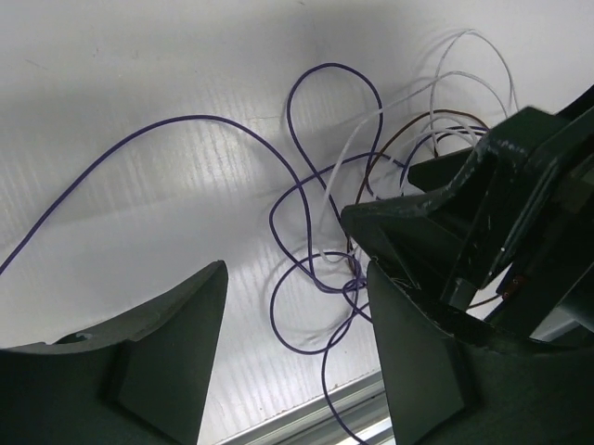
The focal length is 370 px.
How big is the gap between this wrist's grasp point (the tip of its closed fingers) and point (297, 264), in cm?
5.9

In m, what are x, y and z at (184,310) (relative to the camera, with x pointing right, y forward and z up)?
(-0.027, 0.096, -0.021)

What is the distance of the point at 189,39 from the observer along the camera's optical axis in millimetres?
169

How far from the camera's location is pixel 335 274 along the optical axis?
218mm

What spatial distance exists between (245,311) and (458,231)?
0.416 feet

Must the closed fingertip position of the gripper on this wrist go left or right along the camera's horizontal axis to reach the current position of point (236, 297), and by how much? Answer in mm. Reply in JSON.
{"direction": "left", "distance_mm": 27}

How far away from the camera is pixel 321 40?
19.0 cm

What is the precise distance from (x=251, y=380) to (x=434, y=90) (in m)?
0.207

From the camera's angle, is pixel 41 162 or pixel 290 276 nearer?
pixel 41 162

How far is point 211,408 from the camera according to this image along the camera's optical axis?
0.207 m

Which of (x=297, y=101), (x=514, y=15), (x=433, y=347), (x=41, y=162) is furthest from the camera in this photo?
(x=514, y=15)

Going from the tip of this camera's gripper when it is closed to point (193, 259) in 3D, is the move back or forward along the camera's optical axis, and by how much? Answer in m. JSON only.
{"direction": "forward", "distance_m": 0.038}

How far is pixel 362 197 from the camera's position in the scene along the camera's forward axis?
8.45 inches

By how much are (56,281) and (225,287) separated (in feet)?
0.271

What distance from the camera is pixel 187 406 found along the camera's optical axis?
0.100 m

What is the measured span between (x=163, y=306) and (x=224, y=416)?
0.476 feet

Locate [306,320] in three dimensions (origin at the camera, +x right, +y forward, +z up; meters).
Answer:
(0.011, 0.217, -0.054)

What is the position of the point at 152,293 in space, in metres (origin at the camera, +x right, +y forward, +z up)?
(-0.068, 0.183, -0.032)

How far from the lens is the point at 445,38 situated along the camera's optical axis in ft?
0.704

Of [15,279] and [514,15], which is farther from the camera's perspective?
[514,15]

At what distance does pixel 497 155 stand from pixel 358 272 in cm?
14.3

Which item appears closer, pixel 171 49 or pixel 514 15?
pixel 171 49

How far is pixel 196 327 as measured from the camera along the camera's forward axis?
0.353ft

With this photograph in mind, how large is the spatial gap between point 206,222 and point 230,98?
6.3 centimetres

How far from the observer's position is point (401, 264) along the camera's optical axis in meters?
0.152

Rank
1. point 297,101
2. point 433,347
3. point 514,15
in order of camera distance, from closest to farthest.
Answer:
point 433,347 < point 297,101 < point 514,15

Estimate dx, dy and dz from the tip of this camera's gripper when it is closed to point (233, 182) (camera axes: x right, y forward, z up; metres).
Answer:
(-0.026, 0.038, 0.042)
